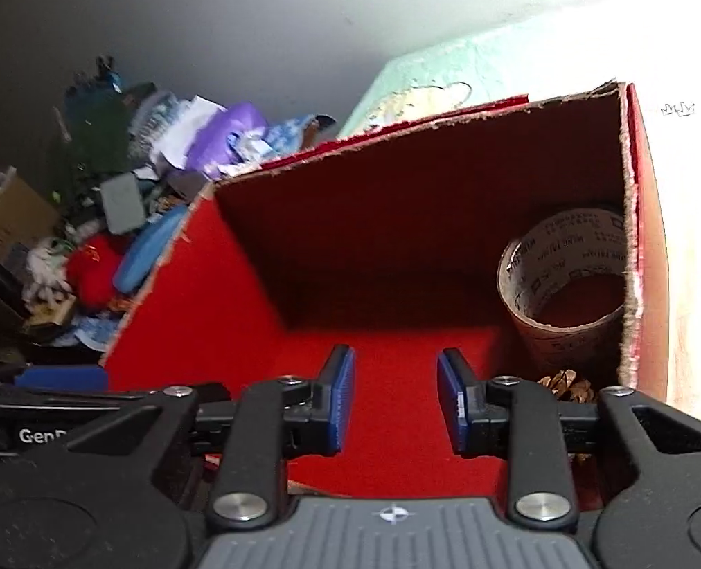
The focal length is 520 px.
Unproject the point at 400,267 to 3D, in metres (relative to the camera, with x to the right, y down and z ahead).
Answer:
(0.037, -0.013, 0.381)

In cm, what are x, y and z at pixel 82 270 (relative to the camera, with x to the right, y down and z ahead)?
(-43.1, -1.4, 74.9)

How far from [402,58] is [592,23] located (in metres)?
0.288

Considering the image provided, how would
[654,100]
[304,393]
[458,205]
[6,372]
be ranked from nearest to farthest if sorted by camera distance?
[304,393] < [6,372] < [458,205] < [654,100]

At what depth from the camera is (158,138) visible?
0.777 meters

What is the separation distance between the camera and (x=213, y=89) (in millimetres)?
905

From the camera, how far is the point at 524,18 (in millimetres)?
565

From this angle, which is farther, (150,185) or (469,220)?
(150,185)

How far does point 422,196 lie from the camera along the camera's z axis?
0.307 m

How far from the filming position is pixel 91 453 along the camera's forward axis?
0.240 ft

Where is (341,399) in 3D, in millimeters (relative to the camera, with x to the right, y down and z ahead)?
(-2, 25, 110)

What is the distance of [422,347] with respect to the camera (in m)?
0.344

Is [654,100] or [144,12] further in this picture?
[144,12]

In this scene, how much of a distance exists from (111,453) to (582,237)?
0.273 m

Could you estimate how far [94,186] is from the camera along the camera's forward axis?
763mm

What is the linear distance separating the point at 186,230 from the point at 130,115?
525 mm

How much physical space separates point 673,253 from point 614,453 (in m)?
0.256

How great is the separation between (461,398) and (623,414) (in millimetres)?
36

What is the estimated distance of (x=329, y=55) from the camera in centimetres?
74.2

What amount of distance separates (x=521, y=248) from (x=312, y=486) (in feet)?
0.658

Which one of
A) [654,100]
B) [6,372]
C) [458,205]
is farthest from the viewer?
[654,100]

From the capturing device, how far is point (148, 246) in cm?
68.2

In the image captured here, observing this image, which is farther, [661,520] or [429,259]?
[429,259]
